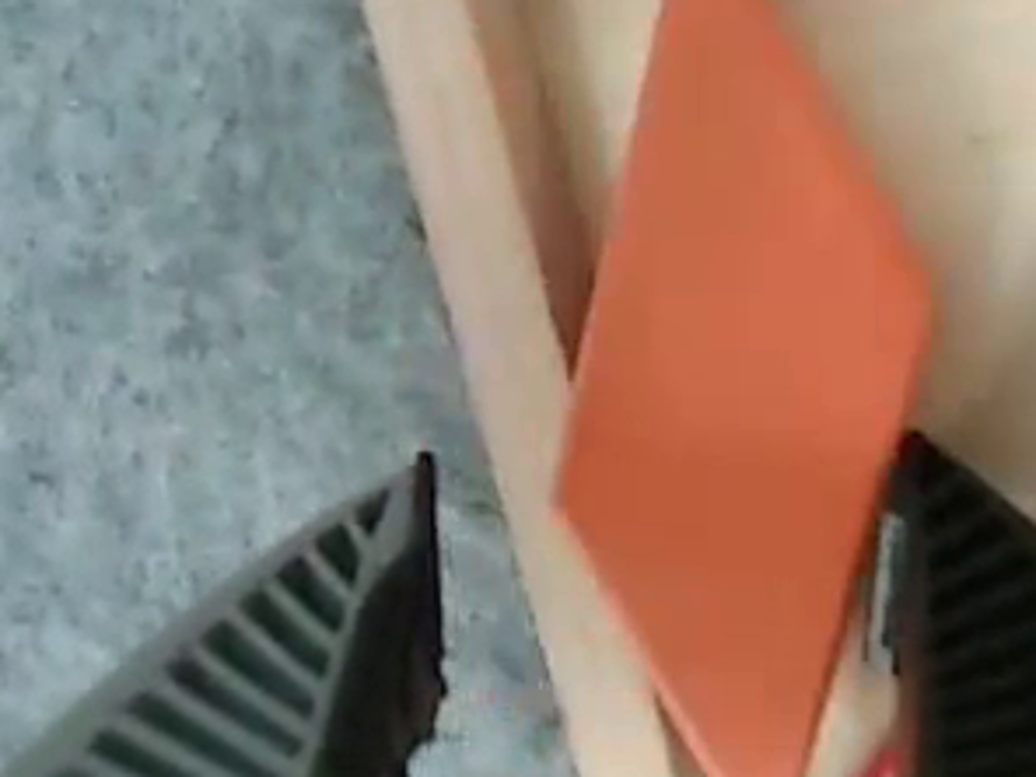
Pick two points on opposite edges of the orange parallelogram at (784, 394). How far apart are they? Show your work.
Real size ≈ 2.9 cm
Edges: (573, 373), (911, 407)
Size in pixels = sqrt((911 - 573)^2 + (407 - 373)^2) = 340 px
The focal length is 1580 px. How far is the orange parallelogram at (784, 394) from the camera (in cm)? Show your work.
Depth = focal length * real size / size in pixels = 1580 * 2.9 / 340 = 13.5 cm
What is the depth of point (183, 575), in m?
0.189
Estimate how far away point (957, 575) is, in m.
0.109
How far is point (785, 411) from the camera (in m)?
0.129
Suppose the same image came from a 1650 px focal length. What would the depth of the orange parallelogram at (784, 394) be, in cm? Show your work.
Depth = focal length * real size / size in pixels = 1650 * 2.9 / 340 = 14.1 cm
